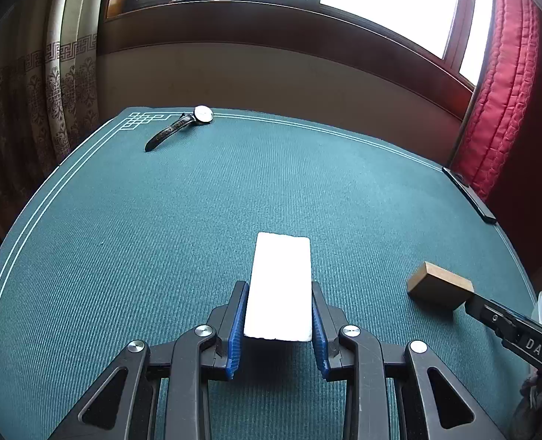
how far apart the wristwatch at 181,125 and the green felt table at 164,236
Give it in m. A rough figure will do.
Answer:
roughly 0.17 meters
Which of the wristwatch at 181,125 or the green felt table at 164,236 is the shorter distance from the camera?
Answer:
the green felt table
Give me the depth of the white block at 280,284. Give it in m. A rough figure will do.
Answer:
roughly 0.10 meters
